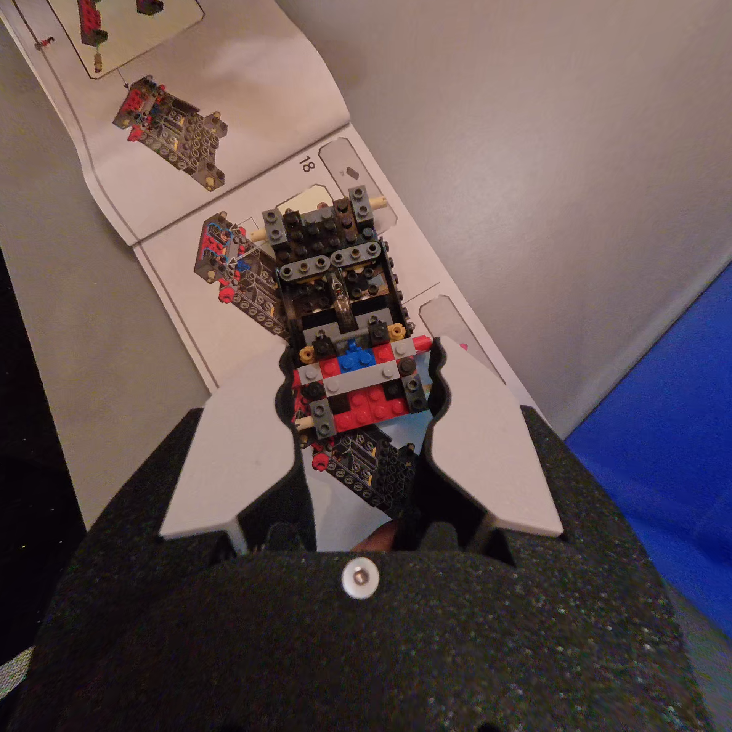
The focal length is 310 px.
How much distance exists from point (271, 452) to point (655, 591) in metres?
0.078

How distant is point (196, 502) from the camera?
0.065 metres

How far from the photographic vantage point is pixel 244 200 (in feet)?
0.510

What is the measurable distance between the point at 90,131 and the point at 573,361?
10.70 inches

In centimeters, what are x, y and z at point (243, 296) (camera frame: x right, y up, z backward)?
(-6.0, 3.4, -15.1)

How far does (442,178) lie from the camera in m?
0.156

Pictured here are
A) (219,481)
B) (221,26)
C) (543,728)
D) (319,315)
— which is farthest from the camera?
(221,26)

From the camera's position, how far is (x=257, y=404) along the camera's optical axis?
3.57 inches

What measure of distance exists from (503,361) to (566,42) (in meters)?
0.172

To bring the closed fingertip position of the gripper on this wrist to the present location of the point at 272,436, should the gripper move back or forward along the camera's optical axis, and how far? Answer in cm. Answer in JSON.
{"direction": "back", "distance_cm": 6.4}

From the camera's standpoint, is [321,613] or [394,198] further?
[394,198]

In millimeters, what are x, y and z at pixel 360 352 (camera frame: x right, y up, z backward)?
(-3, 6, -134)

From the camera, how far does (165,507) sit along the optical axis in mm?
64

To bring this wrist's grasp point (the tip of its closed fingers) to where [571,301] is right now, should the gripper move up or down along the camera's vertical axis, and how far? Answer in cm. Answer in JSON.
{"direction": "up", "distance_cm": 2.1}

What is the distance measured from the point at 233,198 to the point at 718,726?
32.2 centimetres

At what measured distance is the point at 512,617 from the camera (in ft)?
0.148

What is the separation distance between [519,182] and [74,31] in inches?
9.92

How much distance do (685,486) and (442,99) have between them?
0.192 m

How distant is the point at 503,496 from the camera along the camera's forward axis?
6.6 cm

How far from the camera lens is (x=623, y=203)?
0.152 m

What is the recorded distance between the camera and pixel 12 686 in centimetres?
24.7

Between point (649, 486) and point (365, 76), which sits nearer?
point (649, 486)

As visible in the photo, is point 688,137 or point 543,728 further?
point 688,137

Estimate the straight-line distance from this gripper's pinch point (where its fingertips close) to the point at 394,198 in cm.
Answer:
7.8

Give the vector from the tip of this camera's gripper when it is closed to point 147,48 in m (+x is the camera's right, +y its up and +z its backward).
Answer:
(-0.116, 0.160, -0.020)

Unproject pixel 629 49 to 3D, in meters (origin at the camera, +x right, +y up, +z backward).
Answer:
(0.137, 0.164, -0.160)

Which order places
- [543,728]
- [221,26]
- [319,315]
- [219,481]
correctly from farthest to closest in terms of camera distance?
[221,26] > [319,315] > [219,481] > [543,728]
